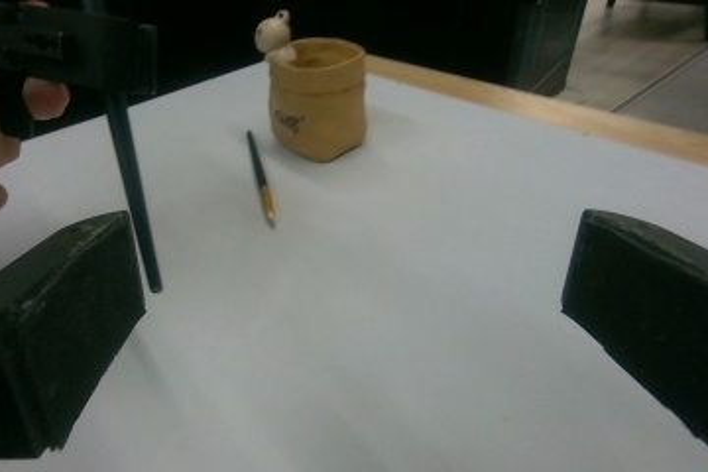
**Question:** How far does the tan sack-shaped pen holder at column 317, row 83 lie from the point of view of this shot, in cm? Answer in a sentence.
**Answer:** The estimated depth of the tan sack-shaped pen holder at column 317, row 83 from the camera is 30.9 centimetres.

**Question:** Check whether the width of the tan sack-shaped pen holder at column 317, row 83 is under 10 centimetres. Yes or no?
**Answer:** yes

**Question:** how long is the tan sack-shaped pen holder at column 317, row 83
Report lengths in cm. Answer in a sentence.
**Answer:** Judging from the image, the tan sack-shaped pen holder at column 317, row 83 is about 10.4 centimetres long.

